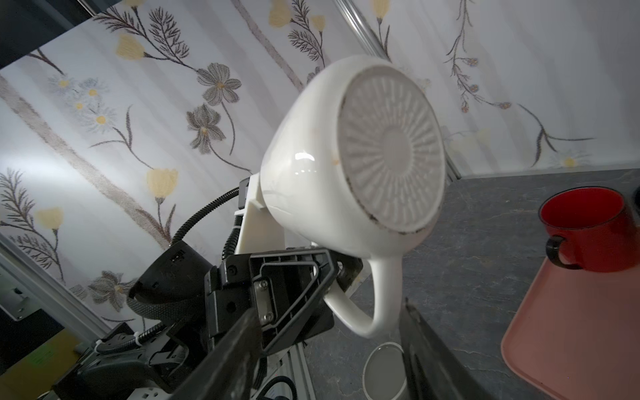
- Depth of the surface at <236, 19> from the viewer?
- 62.5 cm
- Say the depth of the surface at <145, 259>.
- 57.3 cm
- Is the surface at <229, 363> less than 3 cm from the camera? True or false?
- false
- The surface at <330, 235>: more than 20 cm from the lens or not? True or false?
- false
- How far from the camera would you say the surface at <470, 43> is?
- 53.2 cm
